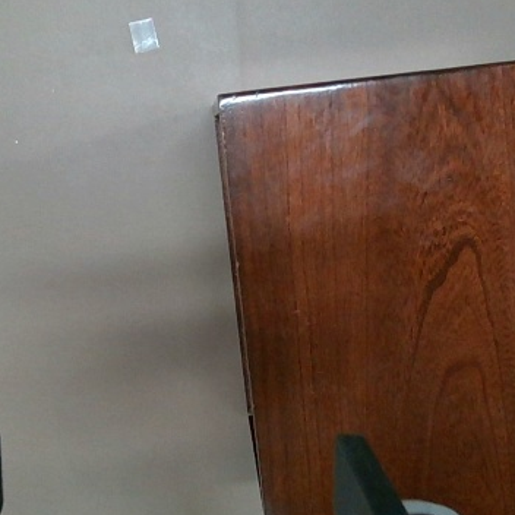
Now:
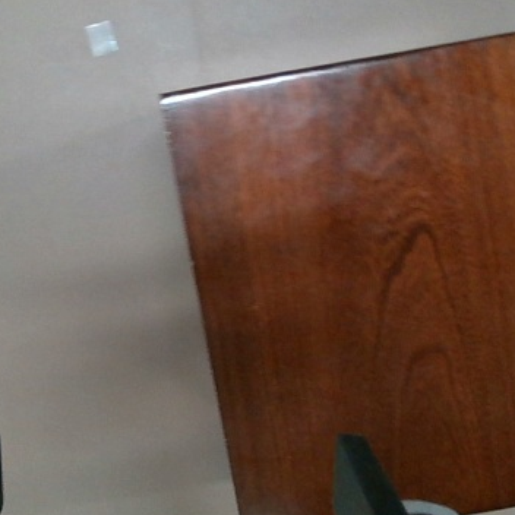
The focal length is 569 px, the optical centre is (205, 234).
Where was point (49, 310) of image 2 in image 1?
[73, 303]
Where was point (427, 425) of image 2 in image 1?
[458, 437]
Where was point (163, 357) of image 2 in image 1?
[184, 356]
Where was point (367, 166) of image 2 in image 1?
[418, 178]
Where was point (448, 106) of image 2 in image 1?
[501, 123]
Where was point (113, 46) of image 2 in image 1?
[155, 43]
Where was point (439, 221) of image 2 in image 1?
[484, 237]
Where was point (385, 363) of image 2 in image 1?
[421, 374]
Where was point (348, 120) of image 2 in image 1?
[402, 132]
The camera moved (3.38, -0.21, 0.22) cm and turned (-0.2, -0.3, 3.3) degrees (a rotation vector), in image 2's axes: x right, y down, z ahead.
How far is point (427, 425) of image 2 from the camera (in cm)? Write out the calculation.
Same point in image 1: (458, 437)
Lens distortion: small
With the camera's turn undone = (458, 437) rotated by (0.2, 0.3, -3.3) degrees = (473, 420)
Shift in x = 473 - 427 = 46 px
Pixels from centre = 473 - 205 = 268 px
Depth = (focal length * move right - pixels from centre * move ahead) / shift = (569 * 3.38 - 268 * 0.22) / 46 = (1923.22 - 58.96) / 46 = 1864.26 / 46 = 40.5 cm
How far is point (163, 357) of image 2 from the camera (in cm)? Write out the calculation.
Same point in image 1: (184, 356)
Lens distortion: small
With the camera's turn undone = (184, 356) rotated by (0.2, 0.3, -3.3) degrees = (194, 355)
Shift in x = 194 - 163 = 31 px
Pixels from centre = 194 - 205 = -11 px
Depth = (focal length * move right - pixels from centre * move ahead) / shift = (569 * 3.38 - (-11) * 0.22) / 31 = (1923.22 - (-2.42)) / 31 = 1925.64 / 31 = 62.1 cm
